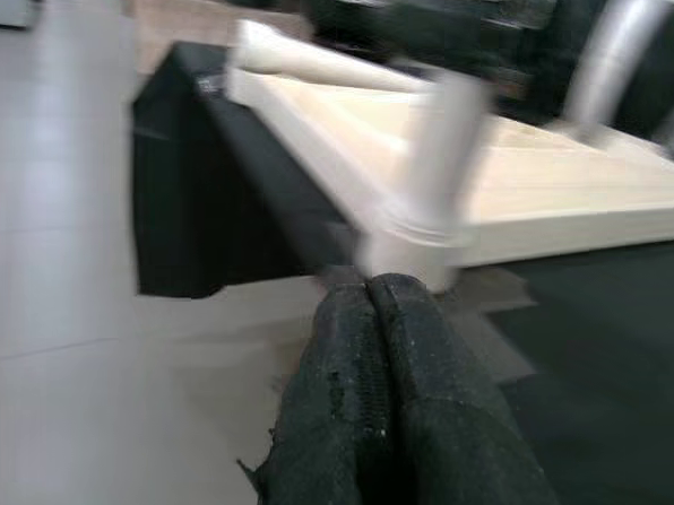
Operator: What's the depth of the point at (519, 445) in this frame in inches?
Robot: around 2.4 inches
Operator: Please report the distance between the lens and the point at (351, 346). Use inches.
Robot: around 2.8 inches
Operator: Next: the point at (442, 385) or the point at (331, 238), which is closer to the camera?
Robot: the point at (442, 385)
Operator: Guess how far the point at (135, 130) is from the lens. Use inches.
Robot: around 30.8 inches
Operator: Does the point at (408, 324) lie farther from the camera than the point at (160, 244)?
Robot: no
